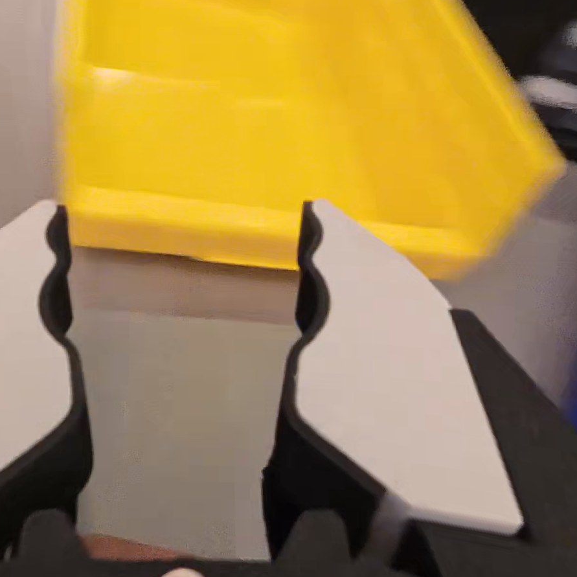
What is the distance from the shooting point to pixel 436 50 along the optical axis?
0.314 metres

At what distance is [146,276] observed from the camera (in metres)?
0.253

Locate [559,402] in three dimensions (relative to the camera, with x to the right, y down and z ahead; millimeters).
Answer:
(142, 60, 329)

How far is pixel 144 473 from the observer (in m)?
0.209

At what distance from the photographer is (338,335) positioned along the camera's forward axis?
89 mm

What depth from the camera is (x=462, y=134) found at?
0.963 feet

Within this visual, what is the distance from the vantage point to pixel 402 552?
0.070 meters

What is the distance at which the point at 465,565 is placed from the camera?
63 millimetres

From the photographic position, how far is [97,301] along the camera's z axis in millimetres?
235

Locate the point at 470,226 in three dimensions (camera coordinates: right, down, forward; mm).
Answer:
(87, -33, 285)

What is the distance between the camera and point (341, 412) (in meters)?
0.077
